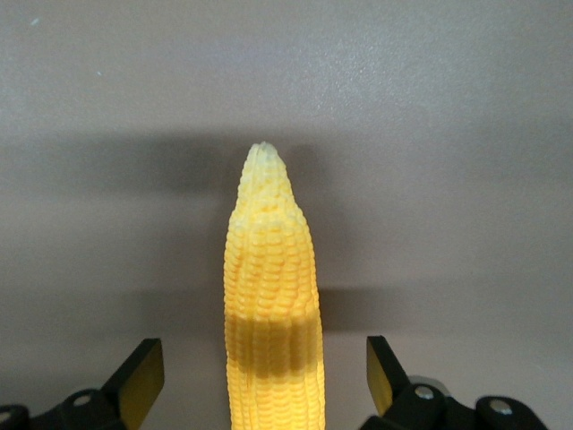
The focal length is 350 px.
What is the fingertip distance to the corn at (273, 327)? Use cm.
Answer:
2.0
